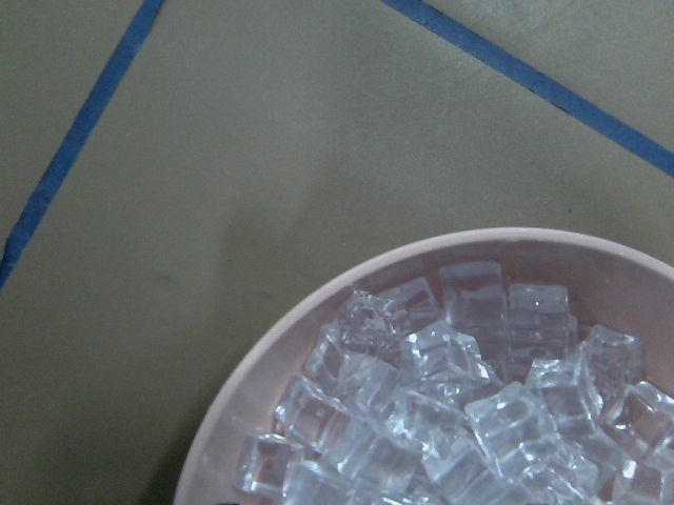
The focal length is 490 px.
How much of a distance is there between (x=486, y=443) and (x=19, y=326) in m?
0.218

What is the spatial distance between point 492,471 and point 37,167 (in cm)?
23.9

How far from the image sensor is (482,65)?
0.772 feet

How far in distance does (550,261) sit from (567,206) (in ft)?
0.287

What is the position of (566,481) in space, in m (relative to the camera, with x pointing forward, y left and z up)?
(0.183, -0.086, -0.087)

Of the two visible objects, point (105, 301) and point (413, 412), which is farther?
point (105, 301)

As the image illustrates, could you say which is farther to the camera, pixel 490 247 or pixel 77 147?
pixel 77 147

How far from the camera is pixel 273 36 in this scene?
23.2 cm

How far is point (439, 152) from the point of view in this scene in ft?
0.775

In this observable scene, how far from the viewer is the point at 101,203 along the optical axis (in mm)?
233

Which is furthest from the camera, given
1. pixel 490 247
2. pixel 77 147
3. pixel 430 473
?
pixel 77 147

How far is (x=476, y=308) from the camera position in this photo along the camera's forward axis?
7.52 inches

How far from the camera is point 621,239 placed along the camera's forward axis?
0.241 metres

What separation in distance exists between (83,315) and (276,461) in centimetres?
12.0

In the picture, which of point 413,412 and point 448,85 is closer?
point 413,412

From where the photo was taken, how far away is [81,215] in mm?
233

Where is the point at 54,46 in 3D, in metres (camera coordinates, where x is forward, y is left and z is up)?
(0.229, 0.134, 0.097)

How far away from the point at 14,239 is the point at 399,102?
196mm

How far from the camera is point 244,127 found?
0.233 metres

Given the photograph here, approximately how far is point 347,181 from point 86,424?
174 millimetres

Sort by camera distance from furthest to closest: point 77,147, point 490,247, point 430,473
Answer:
point 77,147
point 430,473
point 490,247

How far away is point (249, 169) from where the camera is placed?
234 millimetres

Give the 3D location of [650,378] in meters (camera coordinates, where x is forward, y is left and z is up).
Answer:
(0.193, -0.124, -0.051)
